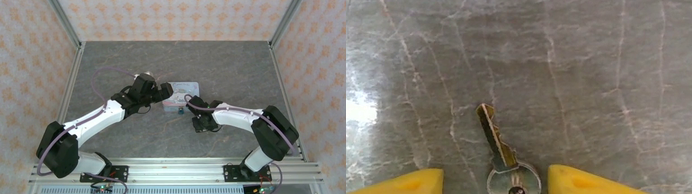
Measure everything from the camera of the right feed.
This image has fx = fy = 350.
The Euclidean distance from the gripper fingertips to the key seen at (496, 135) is 1.4 cm.
